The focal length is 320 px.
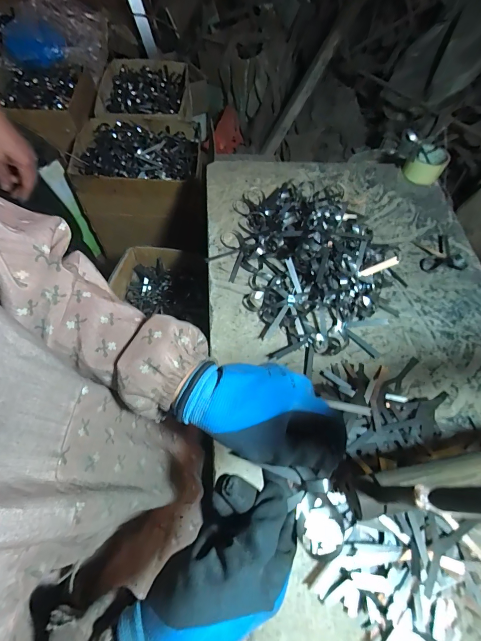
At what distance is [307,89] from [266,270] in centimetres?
137.0

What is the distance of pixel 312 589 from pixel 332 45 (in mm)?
1826

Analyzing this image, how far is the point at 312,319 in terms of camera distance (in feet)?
1.839

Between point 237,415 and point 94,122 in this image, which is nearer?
point 237,415

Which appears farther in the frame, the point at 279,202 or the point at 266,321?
the point at 279,202

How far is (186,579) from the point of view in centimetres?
21.3

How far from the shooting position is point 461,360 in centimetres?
54.4

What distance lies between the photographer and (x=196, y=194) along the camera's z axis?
1115 mm

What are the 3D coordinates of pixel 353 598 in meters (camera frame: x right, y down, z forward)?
(0.131, 0.325, 0.371)

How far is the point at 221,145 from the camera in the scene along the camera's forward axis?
65.99 inches

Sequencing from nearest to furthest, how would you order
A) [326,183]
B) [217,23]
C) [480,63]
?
[326,183] < [480,63] < [217,23]

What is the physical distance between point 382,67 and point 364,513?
2246mm

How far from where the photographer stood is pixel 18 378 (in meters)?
0.199

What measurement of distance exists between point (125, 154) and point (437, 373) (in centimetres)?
105.2

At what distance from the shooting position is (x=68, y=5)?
4.700ft

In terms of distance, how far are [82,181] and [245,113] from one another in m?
1.196

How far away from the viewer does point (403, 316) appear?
22.85 inches

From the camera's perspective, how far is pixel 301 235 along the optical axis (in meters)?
0.601

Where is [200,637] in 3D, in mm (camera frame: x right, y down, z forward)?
(-24, 195, 195)

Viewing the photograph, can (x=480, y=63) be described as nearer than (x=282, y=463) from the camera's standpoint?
No

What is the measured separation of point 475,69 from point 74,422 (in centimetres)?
187.7

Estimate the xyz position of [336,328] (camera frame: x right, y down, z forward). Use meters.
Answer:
(0.167, 0.013, 0.554)

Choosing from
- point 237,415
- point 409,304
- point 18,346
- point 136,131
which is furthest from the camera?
point 136,131
